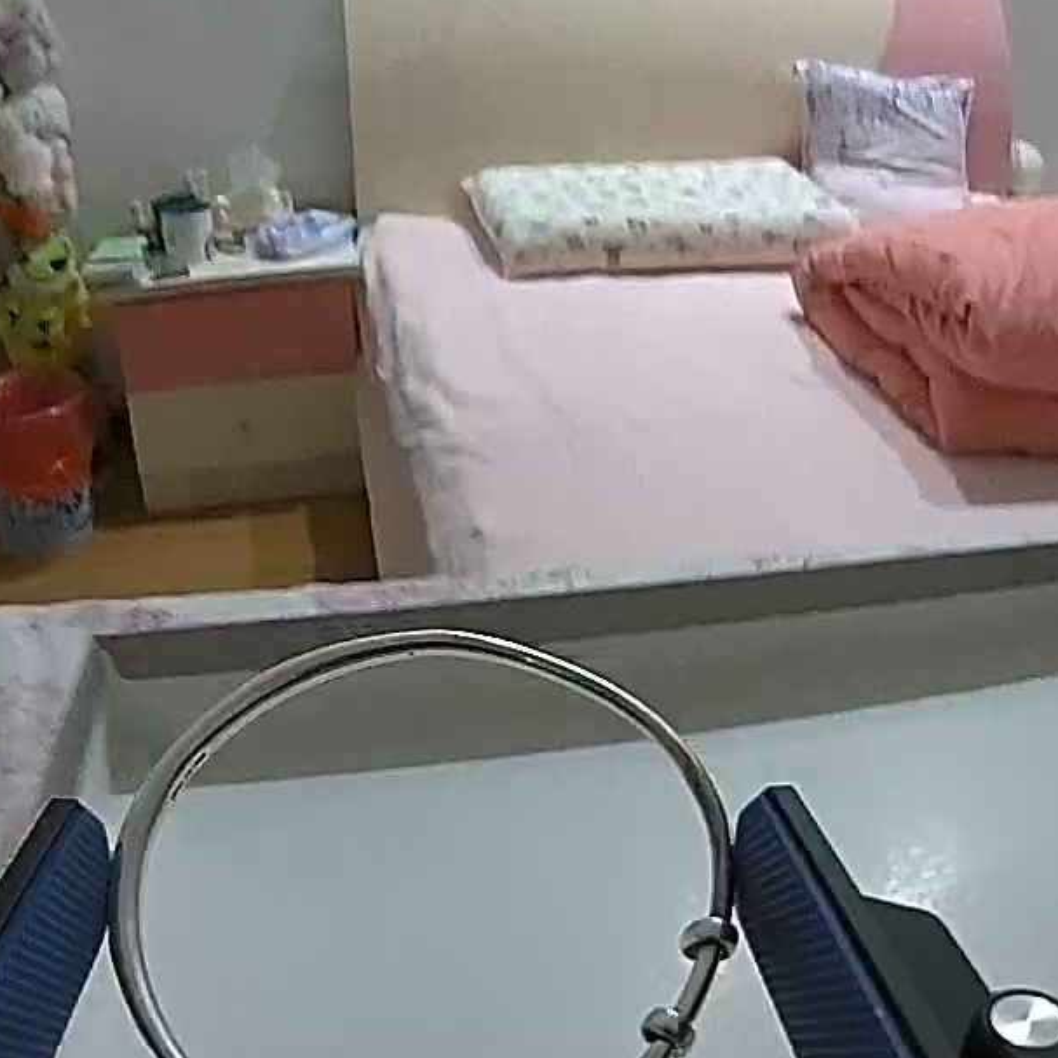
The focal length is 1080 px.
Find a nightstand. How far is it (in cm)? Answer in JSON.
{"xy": [237, 363], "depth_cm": 193.1}
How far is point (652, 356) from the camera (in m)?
1.425
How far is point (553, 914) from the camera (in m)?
0.232
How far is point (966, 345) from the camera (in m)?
1.079
